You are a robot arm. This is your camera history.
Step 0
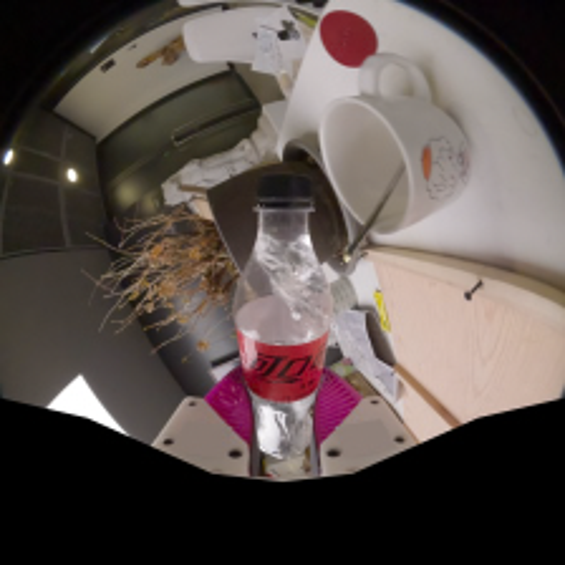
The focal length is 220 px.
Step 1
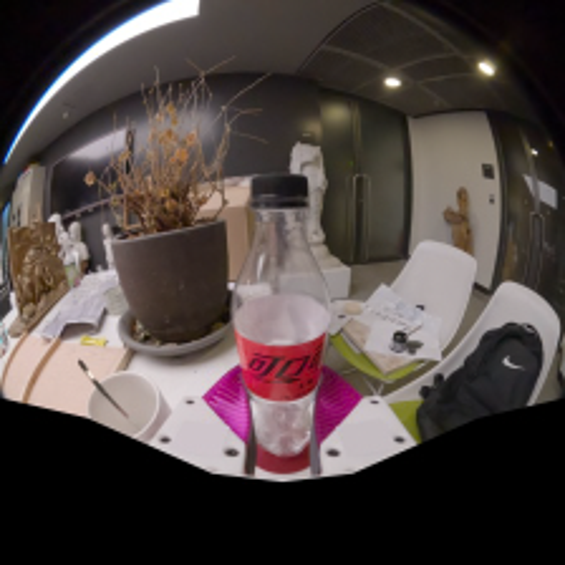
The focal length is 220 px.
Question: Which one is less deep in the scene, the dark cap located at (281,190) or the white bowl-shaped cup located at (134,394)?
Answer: the dark cap

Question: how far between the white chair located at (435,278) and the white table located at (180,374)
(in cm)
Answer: roughly 101 cm

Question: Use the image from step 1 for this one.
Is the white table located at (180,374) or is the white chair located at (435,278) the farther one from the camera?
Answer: the white chair

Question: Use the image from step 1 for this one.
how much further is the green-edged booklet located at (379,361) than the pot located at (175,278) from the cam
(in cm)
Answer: roughly 34 cm

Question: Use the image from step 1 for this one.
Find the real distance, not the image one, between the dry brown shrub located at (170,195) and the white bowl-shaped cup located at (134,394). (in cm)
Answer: roughly 30 cm

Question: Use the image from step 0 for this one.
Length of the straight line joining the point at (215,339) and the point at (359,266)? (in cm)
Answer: roughly 241 cm

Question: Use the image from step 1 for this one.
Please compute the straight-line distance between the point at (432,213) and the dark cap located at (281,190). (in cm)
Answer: roughly 370 cm

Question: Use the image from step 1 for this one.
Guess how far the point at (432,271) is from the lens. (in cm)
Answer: roughly 84 cm

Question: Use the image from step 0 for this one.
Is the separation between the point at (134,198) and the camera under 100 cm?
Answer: no

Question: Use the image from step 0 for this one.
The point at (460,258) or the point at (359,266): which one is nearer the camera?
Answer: the point at (460,258)

